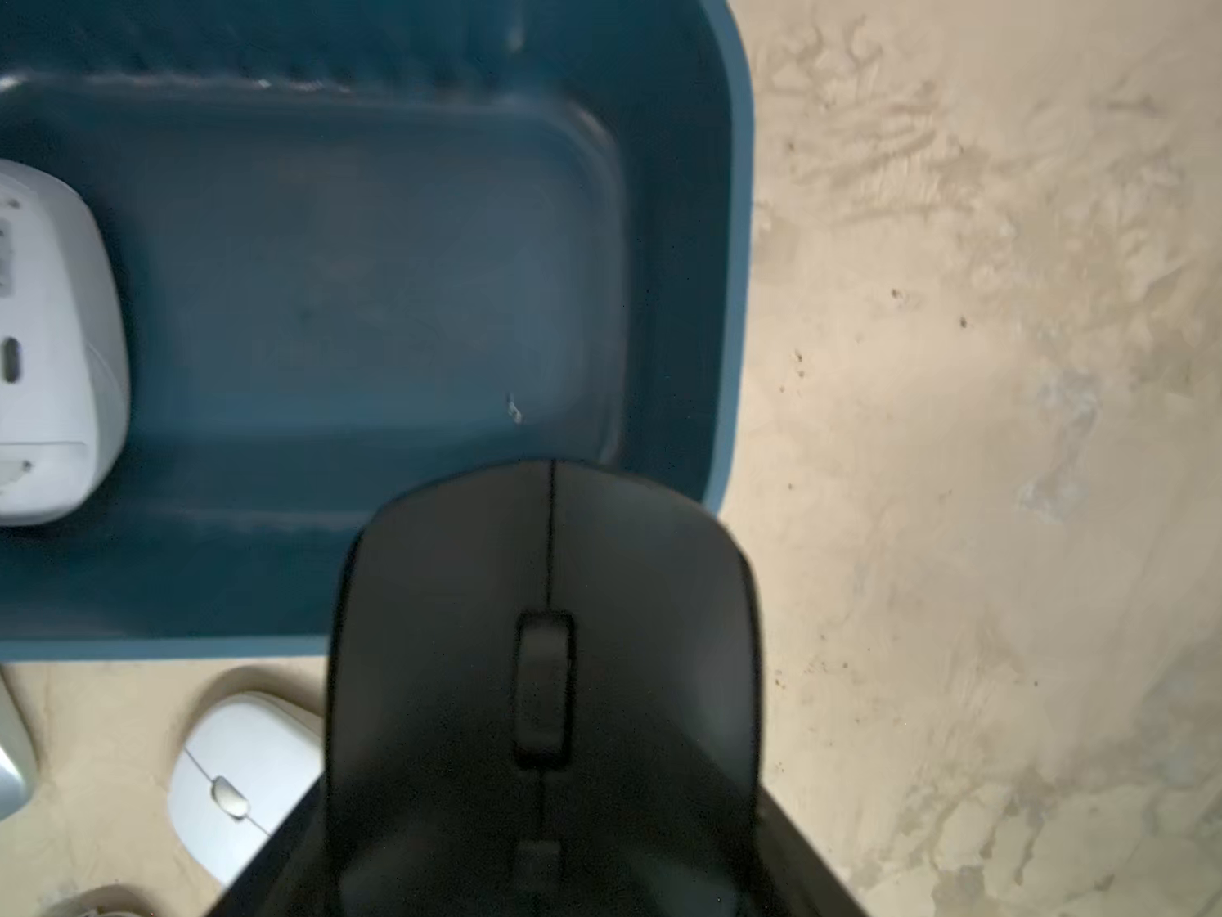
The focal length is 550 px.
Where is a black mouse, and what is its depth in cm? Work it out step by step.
Pixel: (579, 700)
Edges: (328, 721), (759, 721)
Size in the image = 759 - 328 = 431 px
True size ≈ 5.4 cm
Distance from the camera = focal length * true size / size in the image = 550 * 5.4 / 431 = 6.9 cm
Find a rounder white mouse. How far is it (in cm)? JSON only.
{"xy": [2, 362], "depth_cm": 14.4}
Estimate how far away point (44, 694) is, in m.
0.191
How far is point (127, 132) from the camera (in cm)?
16.0
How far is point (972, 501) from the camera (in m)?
0.211
